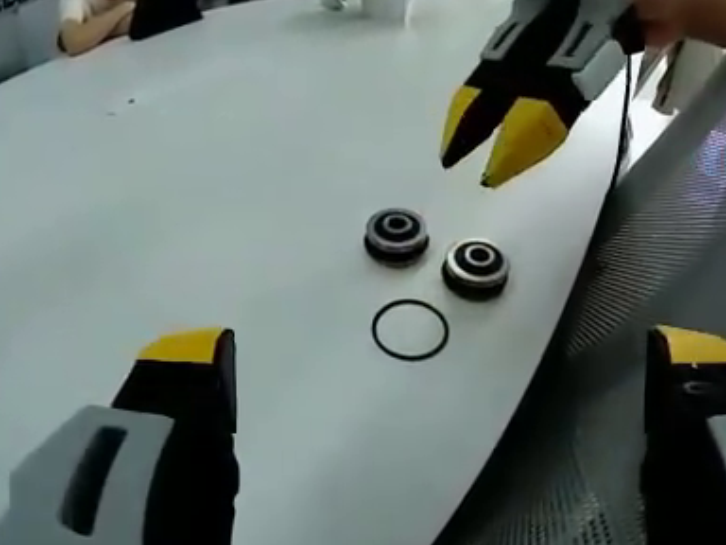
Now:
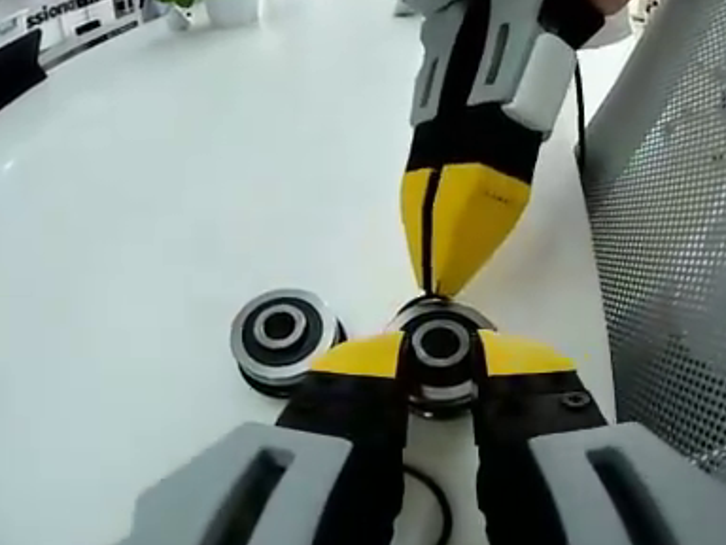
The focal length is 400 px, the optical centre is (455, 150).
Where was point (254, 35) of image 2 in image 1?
[400, 31]
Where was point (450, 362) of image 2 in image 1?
[483, 264]
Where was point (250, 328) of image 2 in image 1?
[380, 221]
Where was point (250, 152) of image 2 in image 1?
[392, 128]
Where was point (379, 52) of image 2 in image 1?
hidden
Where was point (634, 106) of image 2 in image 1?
[658, 164]
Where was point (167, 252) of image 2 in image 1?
[325, 175]
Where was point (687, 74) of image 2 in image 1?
[693, 149]
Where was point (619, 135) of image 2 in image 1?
[643, 181]
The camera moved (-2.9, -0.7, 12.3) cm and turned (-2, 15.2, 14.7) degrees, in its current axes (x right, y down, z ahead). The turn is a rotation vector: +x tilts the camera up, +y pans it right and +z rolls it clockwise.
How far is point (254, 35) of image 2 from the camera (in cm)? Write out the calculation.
Same point in image 1: (400, 31)
Lens distortion: too large to triangulate
Depth ≈ 61.2 cm
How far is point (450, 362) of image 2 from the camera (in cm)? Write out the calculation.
Same point in image 1: (483, 264)
Lens distortion: too large to triangulate
Depth ≈ 11.8 cm
